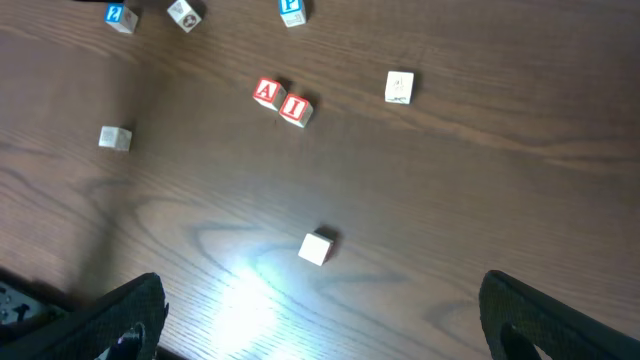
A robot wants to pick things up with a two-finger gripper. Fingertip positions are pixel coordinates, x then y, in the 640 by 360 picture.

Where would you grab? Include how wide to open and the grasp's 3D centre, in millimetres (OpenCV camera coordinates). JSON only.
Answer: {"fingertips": [[112, 154], [131, 126]], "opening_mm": 51, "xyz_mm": [-297, -58, 492]}

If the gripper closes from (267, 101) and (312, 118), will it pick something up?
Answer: No

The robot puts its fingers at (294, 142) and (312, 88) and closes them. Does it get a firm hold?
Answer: Yes

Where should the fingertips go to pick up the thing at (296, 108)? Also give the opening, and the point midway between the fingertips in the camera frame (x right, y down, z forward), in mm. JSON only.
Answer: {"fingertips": [[288, 136], [307, 90]], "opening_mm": 68, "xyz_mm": [-25, -87, 437]}

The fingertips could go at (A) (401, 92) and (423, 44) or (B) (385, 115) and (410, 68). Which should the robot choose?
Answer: B

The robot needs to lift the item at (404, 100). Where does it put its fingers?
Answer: [[378, 90], [419, 93]]

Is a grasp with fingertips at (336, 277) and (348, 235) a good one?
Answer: No

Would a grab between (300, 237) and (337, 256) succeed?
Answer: Yes

